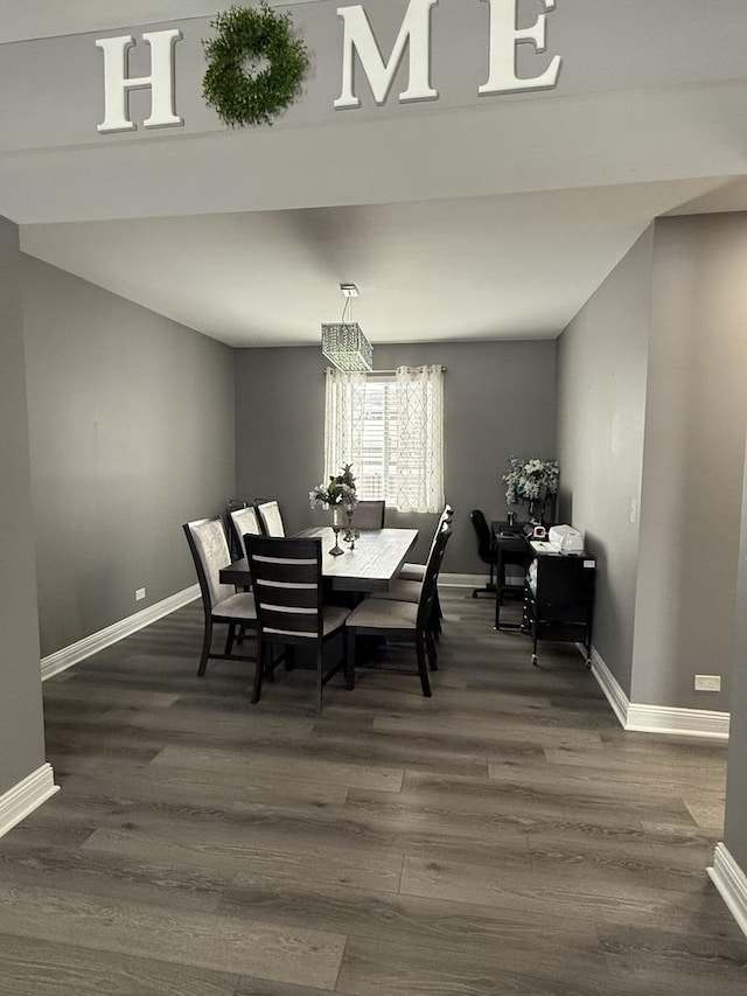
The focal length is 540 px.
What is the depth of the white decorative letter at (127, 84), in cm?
162.2
